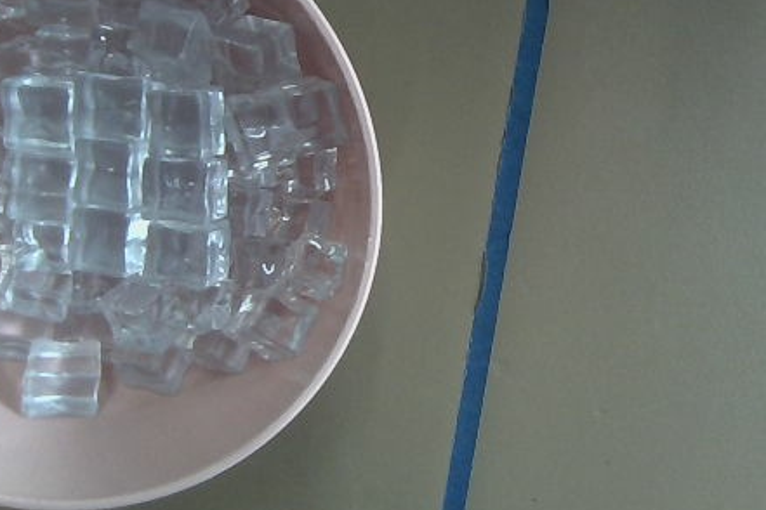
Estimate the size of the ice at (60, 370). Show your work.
Actual size ≈ 2.6 cm
Edges: (59, 414), (62, 341)
Apparent size = sqrt((62 - 59)^2 + (414 - 341)^2) = 73 px
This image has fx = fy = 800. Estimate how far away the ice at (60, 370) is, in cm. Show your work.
Distance = focal length * actual size / apparent size = 800 * 2.6 / 73 = 28.5 cm
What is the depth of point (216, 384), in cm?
29.8
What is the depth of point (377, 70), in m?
0.338
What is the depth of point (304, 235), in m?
0.298
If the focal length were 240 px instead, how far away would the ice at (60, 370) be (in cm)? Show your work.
Distance = focal length * actual size / apparent size = 240 * 2.6 / 73 = 8.5 cm
